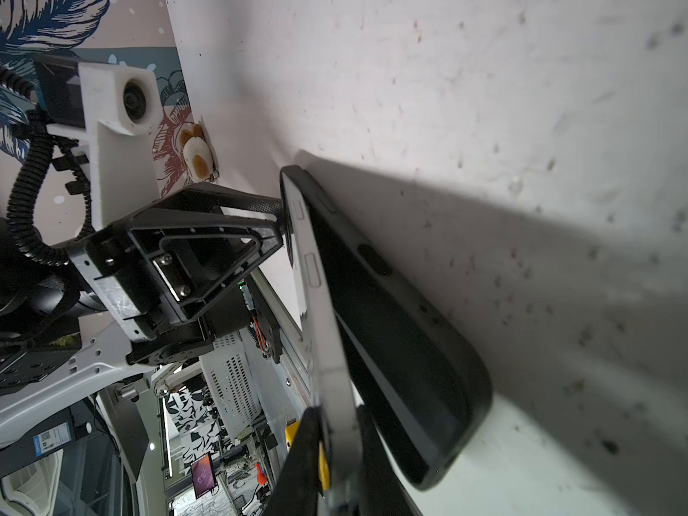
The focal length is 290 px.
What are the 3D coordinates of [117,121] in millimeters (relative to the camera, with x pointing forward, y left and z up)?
(147, 118, 66)

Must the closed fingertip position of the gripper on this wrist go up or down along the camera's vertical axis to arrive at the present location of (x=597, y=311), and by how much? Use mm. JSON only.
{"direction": "up", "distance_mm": 38}

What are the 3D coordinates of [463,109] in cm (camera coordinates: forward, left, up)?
(7.3, -3.0, 3.5)

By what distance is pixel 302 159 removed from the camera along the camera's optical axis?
16.5 cm

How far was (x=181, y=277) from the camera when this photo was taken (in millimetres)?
172

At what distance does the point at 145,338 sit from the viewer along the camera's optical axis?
0.557ft

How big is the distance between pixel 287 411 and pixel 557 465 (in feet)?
1.373

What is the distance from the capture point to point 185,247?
16.9 centimetres

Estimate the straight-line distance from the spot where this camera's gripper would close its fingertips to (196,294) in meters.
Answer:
0.120

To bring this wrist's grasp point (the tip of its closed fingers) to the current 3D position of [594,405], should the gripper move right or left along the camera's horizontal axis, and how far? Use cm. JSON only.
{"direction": "right", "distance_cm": 6.2}

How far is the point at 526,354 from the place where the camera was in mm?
81

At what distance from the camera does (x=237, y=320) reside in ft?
1.316

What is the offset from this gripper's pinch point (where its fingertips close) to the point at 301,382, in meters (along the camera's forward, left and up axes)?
(0.231, 0.045, -0.082)

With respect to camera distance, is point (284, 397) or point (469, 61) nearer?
point (469, 61)

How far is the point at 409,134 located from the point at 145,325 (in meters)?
0.175

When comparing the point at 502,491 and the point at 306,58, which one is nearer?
the point at 502,491

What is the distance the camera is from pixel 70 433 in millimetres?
724

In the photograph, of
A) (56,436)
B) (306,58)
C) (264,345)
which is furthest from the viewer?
(56,436)

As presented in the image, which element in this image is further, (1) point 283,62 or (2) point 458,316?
(1) point 283,62

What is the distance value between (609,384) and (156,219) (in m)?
0.191

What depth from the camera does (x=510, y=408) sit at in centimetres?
9.1

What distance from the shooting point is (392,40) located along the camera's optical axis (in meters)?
0.084

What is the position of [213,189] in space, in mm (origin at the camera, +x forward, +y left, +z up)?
(198, 91, 45)

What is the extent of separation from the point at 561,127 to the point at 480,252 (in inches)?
1.34

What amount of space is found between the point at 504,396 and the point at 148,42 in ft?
2.208

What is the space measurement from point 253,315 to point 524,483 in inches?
14.24

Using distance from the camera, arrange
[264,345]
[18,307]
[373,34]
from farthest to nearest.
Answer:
[264,345] > [18,307] > [373,34]
